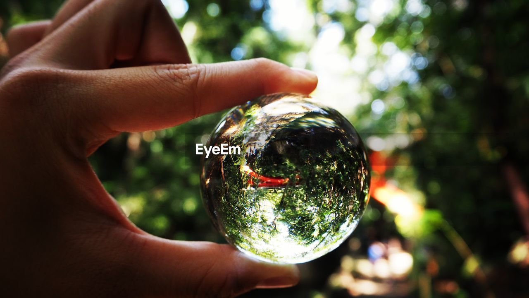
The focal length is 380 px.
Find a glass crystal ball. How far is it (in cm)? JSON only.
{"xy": [285, 179], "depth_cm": 11.9}
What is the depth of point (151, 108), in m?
0.13
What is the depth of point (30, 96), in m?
0.12
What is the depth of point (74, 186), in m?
0.12
